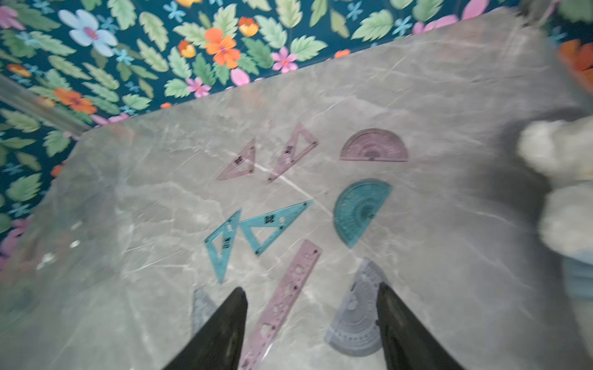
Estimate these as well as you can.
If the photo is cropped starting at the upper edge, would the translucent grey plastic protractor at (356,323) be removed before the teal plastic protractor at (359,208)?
no

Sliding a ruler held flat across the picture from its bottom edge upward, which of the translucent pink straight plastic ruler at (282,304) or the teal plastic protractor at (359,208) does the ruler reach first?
the translucent pink straight plastic ruler

